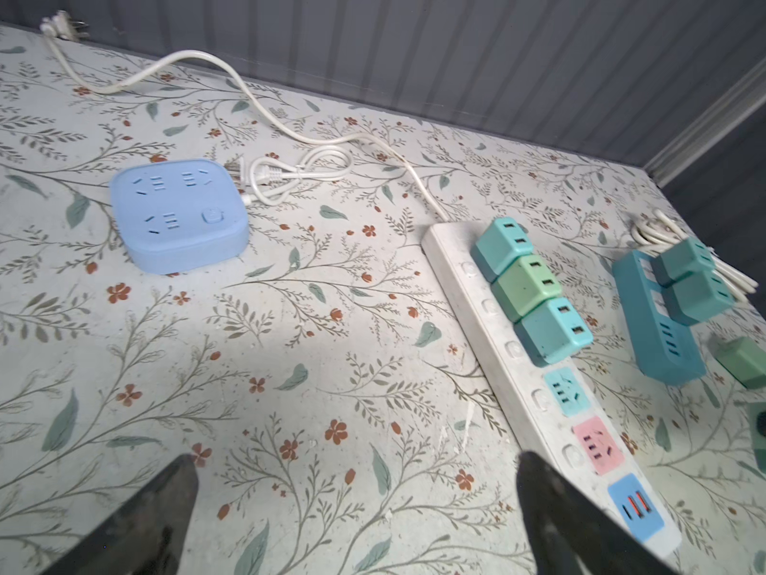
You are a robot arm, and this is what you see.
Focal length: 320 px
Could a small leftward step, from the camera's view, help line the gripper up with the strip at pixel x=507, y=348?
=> No
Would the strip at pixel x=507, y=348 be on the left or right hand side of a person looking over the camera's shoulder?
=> Right
